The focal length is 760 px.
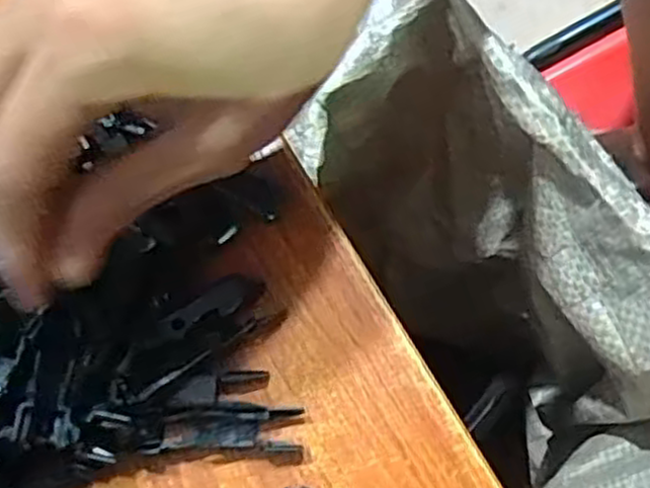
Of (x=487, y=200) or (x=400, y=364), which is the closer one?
(x=400, y=364)

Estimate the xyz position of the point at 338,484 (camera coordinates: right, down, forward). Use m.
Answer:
(0.005, 0.076, 0.241)

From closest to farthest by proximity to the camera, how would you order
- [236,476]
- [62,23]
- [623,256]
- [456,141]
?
[62,23]
[236,476]
[623,256]
[456,141]

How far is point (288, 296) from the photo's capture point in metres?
0.26

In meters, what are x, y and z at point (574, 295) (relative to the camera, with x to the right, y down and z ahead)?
(0.110, 0.023, 0.326)

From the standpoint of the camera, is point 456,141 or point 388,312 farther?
point 456,141

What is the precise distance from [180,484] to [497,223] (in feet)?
0.84

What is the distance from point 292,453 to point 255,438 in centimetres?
1.3

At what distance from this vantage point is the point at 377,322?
255mm

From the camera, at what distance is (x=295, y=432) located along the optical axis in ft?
0.81

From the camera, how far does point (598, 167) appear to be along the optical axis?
28.9cm

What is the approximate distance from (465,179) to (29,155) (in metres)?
0.29

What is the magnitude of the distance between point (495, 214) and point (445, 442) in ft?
0.72

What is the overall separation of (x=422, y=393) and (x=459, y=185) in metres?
0.21

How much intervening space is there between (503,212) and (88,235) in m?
0.28

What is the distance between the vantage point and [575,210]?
1.025 feet

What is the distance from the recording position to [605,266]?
305mm

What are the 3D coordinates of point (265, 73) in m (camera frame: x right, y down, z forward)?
(-0.014, -0.043, 0.196)

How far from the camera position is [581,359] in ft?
1.31

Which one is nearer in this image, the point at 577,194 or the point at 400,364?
the point at 400,364

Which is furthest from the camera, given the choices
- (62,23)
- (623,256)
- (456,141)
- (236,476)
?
(456,141)

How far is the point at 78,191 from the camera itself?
196 mm

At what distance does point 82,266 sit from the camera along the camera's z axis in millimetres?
203
